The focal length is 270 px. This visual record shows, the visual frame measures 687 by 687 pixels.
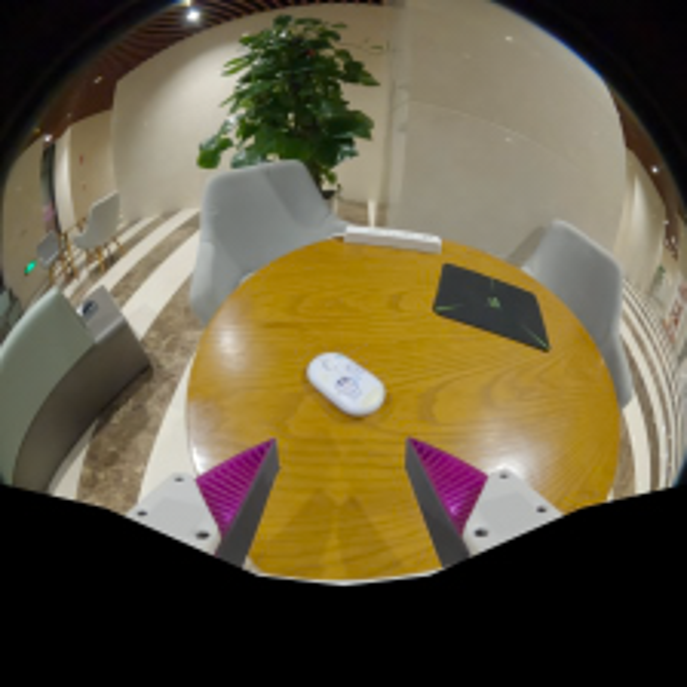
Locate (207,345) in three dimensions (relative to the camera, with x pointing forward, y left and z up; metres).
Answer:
(0.382, 0.214, -0.004)

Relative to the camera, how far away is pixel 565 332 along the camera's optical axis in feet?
1.415

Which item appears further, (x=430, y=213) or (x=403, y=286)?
(x=430, y=213)

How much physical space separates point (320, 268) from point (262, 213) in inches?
27.78

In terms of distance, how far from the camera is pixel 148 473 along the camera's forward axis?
859mm

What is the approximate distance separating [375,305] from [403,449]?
0.256m

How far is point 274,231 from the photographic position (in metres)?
1.088

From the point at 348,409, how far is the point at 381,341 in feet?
0.444

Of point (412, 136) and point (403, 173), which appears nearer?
point (412, 136)

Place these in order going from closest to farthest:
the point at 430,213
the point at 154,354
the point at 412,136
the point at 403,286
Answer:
the point at 403,286, the point at 412,136, the point at 430,213, the point at 154,354

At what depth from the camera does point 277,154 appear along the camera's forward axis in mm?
1123

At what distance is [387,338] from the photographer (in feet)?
1.319

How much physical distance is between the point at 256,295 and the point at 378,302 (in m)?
0.222

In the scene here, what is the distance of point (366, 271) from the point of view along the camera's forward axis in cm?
53.3

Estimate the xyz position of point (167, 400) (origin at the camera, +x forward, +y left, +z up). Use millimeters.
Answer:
(1154, 921, -301)

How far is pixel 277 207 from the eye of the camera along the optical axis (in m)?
1.052

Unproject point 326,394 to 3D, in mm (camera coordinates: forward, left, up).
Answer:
(314, 20, -61)

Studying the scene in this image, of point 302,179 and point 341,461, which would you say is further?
point 302,179

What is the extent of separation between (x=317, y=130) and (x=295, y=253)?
1190mm

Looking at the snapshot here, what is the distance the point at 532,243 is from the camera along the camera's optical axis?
3.256 ft

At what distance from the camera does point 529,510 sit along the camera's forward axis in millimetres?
63

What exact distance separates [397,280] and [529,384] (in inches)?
12.35

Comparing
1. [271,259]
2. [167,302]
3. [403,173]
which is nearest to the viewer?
[403,173]
